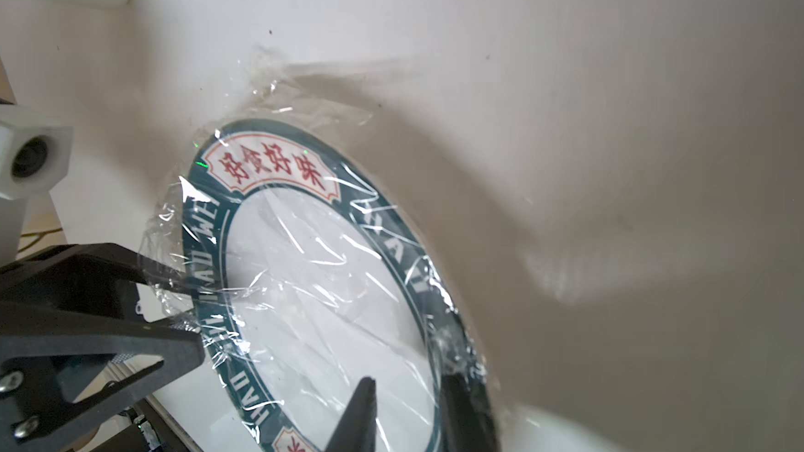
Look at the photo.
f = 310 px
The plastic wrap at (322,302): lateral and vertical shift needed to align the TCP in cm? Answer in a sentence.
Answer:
I'd say 3.3cm to the left and 0.5cm up.
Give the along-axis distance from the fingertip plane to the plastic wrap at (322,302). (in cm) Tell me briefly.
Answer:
Something like 3.5cm.
